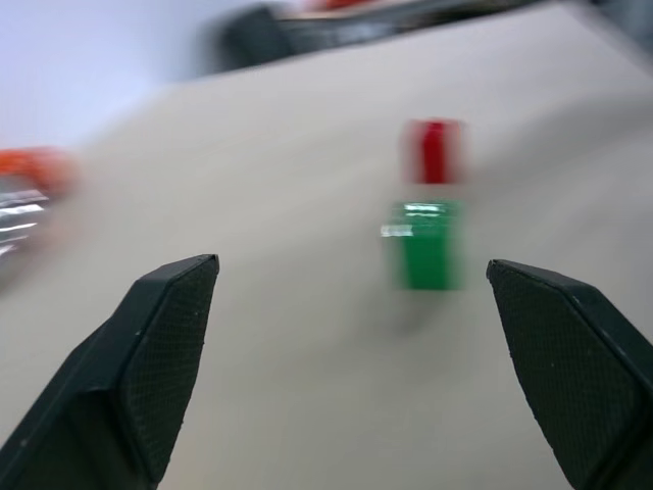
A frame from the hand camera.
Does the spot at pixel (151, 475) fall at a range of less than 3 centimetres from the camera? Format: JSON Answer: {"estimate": false}
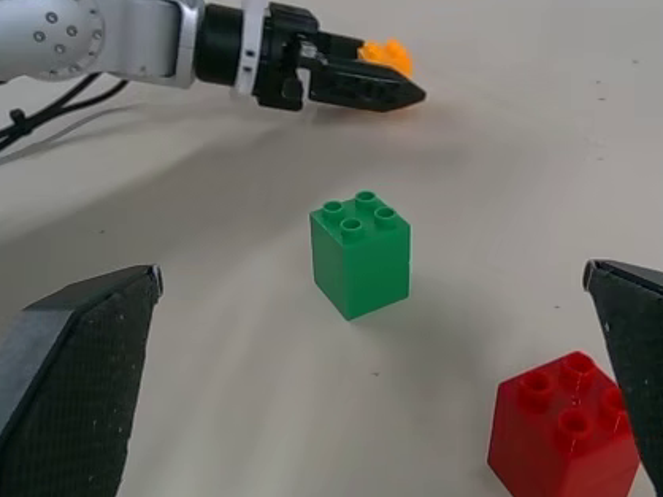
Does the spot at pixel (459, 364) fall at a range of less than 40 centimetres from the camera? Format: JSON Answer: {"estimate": true}
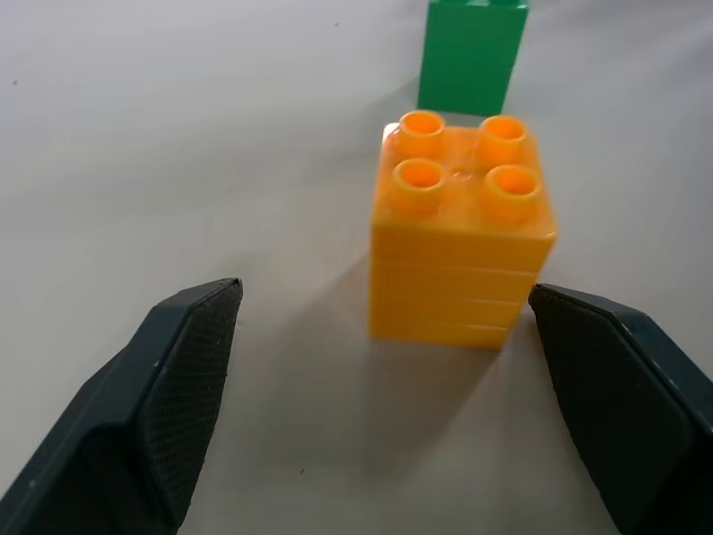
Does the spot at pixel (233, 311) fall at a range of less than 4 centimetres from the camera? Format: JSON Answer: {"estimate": false}
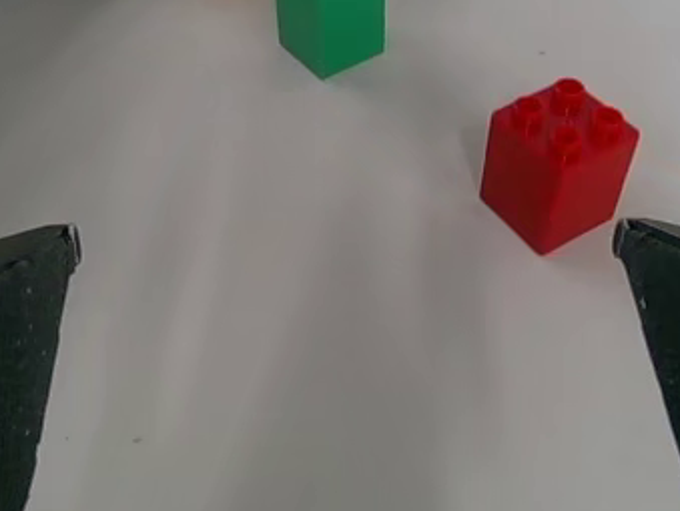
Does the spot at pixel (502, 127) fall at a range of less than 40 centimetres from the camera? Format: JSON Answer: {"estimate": true}
